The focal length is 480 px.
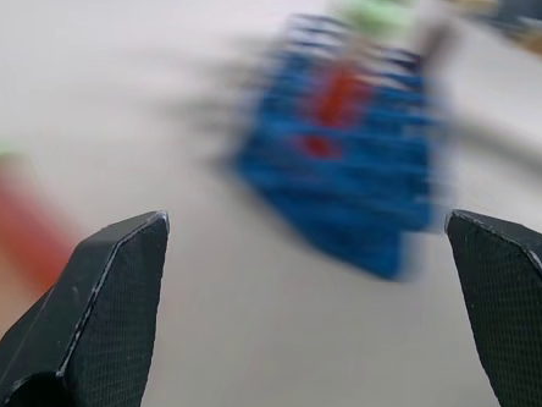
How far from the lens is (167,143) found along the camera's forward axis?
30.2 centimetres

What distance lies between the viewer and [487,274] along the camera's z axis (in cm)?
8.7

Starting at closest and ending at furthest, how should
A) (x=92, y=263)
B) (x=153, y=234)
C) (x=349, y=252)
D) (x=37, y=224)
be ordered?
(x=92, y=263) → (x=153, y=234) → (x=37, y=224) → (x=349, y=252)

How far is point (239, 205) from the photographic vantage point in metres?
0.280

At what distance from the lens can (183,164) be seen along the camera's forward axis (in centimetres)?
29.2

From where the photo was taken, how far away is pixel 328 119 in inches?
11.55

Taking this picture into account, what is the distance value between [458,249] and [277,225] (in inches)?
7.08

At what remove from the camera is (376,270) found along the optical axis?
272 millimetres

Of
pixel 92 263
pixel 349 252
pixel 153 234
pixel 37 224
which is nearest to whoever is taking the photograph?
pixel 92 263

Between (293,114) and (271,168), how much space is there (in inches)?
1.53

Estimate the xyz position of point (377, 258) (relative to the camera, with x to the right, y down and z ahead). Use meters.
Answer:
(0.059, 0.030, 0.268)

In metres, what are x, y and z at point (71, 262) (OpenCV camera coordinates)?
(-0.031, 0.009, 0.073)

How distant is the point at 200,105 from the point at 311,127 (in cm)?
9.7

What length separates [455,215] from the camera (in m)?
0.102

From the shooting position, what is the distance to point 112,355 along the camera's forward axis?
0.069 m

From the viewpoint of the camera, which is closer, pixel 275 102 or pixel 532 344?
pixel 532 344

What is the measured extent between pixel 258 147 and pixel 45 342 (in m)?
0.226

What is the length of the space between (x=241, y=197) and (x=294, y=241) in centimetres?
4.2

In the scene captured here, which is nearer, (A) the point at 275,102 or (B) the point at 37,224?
(B) the point at 37,224

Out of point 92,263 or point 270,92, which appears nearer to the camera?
point 92,263

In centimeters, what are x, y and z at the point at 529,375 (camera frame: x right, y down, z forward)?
(3.9, 2.6, 7.4)

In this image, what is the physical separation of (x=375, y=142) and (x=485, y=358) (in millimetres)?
221

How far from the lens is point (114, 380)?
70 mm
